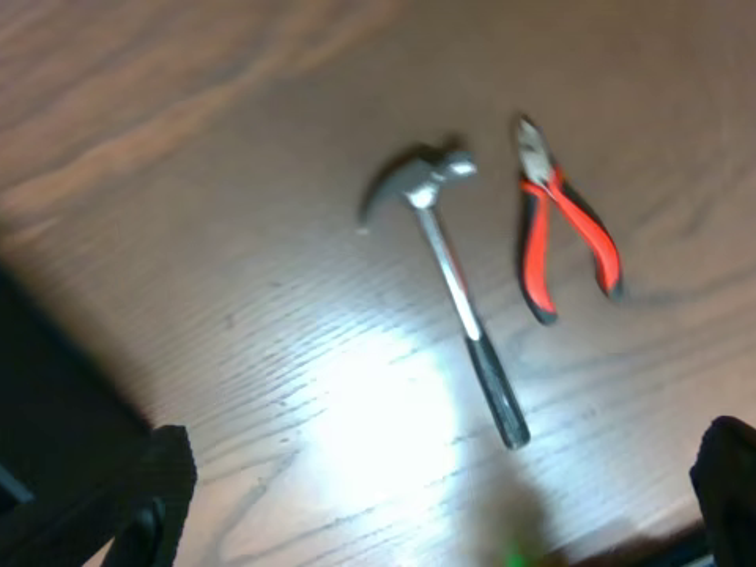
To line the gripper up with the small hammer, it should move 7 millimeters to the right and 17 millimeters up.
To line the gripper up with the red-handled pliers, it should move 67 millimeters to the right and 6 millimeters up.
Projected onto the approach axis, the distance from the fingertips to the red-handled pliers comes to 189 millimeters.
